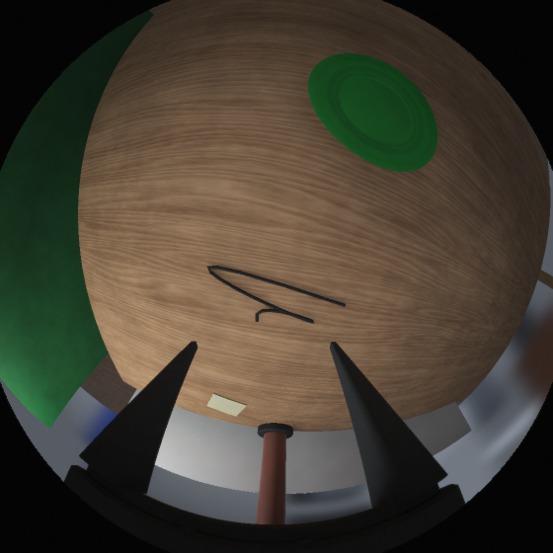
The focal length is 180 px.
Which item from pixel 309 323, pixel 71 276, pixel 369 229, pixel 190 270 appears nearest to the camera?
pixel 369 229

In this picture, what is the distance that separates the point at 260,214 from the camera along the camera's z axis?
181 mm

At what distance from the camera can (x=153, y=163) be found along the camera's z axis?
157mm

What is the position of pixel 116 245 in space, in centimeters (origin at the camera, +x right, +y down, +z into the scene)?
(-23.6, -4.6, 19.6)

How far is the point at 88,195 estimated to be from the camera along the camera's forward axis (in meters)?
0.16

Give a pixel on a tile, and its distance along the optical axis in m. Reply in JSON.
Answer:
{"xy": [225, 404], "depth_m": 0.310}

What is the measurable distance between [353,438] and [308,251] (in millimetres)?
660

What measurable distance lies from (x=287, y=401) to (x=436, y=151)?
1.561 feet

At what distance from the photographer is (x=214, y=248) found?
195mm

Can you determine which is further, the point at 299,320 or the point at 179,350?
the point at 179,350

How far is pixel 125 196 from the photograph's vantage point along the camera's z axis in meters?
0.17

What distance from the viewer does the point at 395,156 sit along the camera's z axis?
0.452 feet

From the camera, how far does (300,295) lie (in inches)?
8.38

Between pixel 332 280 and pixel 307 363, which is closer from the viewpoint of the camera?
pixel 332 280

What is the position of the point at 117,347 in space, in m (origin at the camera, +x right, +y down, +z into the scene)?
(-0.356, 0.158, 0.280)

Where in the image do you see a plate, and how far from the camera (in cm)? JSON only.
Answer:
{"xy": [372, 112], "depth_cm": 12.6}

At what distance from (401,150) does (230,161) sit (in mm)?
188

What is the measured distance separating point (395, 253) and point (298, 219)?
4.91 inches

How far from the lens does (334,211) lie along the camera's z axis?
0.580 feet
